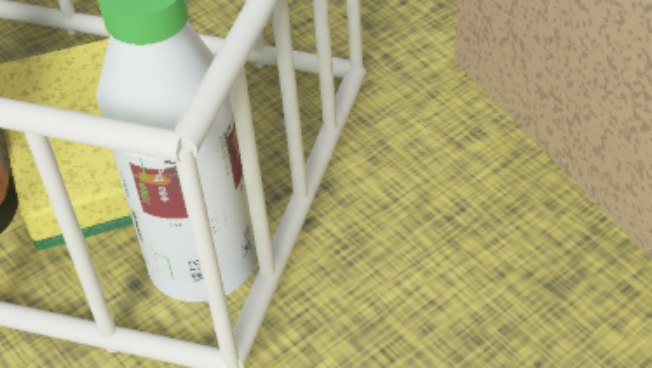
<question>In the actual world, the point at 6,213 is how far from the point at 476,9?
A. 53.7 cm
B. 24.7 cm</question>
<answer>B. 24.7 cm</answer>
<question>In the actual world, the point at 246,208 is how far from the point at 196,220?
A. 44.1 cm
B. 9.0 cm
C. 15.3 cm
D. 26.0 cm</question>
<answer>B. 9.0 cm</answer>
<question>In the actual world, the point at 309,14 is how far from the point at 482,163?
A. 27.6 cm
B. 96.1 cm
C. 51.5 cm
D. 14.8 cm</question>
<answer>D. 14.8 cm</answer>
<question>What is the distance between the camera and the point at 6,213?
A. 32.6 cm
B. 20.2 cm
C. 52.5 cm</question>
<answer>C. 52.5 cm</answer>
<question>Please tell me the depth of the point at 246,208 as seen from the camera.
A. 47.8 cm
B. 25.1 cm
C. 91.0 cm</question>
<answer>A. 47.8 cm</answer>
